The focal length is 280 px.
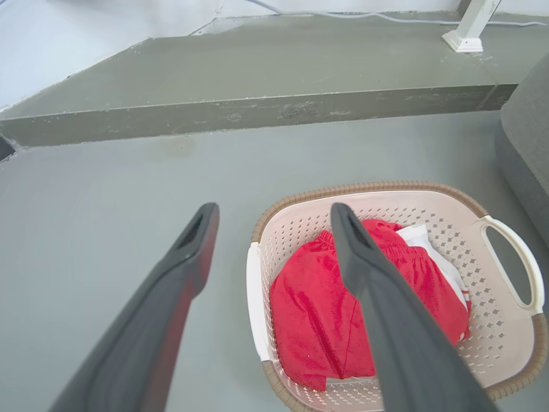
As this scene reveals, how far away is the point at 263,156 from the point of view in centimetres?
54.2

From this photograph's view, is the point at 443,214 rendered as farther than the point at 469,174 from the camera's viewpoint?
No

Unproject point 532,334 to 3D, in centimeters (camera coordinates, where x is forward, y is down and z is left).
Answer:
(26.9, 12.6, -25.3)

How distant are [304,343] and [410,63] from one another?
1.971 feet

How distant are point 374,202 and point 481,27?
0.568 metres

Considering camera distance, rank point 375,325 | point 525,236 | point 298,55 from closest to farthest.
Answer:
point 375,325, point 525,236, point 298,55

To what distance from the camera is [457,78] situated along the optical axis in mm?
574

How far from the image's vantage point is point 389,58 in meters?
0.602

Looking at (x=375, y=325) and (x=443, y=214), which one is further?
(x=443, y=214)

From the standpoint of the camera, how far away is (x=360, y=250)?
80mm

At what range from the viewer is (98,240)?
0.445 m

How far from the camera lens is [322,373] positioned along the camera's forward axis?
1.060 feet

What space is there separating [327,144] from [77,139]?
0.506 meters

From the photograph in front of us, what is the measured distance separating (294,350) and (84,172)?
19.04 inches

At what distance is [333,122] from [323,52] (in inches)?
6.40

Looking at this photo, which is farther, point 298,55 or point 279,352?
point 298,55

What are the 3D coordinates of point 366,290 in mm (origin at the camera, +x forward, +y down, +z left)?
(75, 22, -24)

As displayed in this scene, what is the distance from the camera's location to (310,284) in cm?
35.2

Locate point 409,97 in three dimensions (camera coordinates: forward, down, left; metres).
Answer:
(0.568, -0.224, -0.279)

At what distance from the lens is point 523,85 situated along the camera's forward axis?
1.384 ft

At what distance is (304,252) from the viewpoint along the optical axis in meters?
0.383

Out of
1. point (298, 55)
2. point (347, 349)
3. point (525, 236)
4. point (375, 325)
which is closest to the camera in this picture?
point (375, 325)

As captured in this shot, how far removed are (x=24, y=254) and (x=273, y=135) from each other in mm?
483
